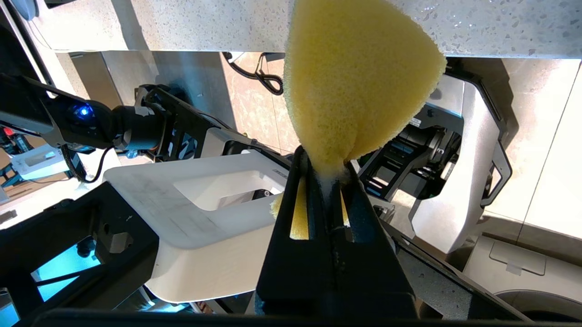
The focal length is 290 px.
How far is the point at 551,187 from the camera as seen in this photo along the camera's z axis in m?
1.16

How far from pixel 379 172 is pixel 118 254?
101.1 centimetres

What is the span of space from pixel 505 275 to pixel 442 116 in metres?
0.73

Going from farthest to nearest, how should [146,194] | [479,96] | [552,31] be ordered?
[479,96] > [146,194] > [552,31]

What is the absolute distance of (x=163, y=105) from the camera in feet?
2.11

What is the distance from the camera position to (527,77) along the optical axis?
3.517ft

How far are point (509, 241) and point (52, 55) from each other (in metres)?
2.03

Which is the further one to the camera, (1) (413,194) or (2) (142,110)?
(1) (413,194)

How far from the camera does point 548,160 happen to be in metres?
1.13

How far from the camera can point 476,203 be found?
3.635 ft

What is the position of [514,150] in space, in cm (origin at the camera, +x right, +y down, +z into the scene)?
(91.1, -4.7, 118.7)

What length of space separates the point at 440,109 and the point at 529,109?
406 mm

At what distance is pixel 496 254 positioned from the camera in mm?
1299

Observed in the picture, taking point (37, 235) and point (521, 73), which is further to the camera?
point (521, 73)

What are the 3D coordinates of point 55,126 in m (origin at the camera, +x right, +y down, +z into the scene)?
(-0.386, -0.059, 0.487)

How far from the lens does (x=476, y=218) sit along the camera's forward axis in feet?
3.80

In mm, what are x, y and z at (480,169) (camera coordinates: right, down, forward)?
(671, 26, 1033)

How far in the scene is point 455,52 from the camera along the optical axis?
22.8 centimetres

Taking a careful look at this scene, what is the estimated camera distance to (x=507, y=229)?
1322mm

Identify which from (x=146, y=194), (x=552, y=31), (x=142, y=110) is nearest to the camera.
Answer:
(x=552, y=31)

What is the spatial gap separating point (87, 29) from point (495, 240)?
1742 millimetres

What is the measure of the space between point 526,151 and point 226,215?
1326 mm

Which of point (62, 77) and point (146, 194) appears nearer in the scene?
point (146, 194)
